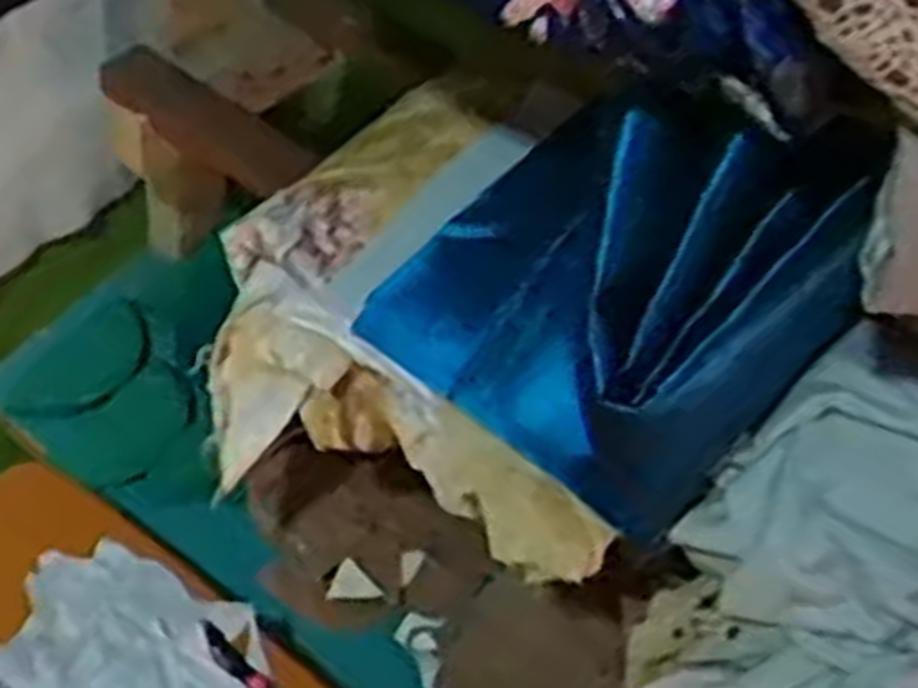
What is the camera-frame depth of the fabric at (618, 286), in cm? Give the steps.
Edge pixels: (879, 146), (573, 494)
True size across the view ~ 20.7 cm
Size in pixels = sqrt((879 - 573)**2 + (494 - 146)**2) = 463 px
Focal length ~ 1240 px
Distance from the camera = focal length * true size / size in pixels = 1240 * 20.7 / 463 = 55.4 cm
